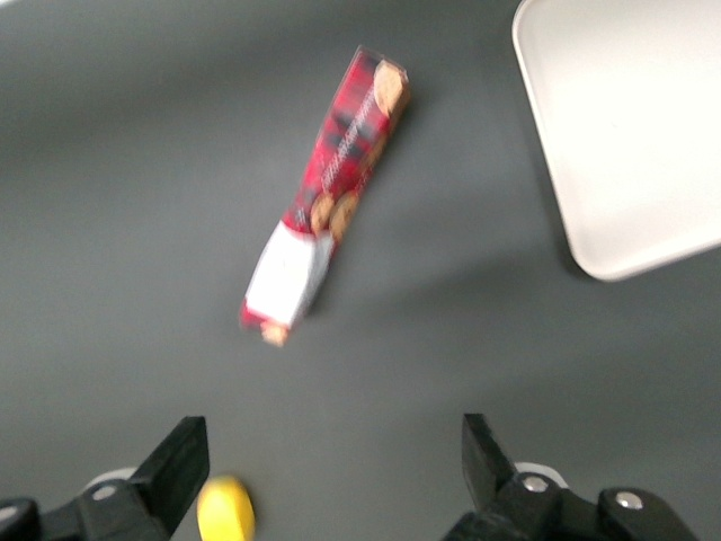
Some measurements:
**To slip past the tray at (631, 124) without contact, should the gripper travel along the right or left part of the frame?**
Left.

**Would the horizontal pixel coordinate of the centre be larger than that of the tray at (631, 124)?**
No.

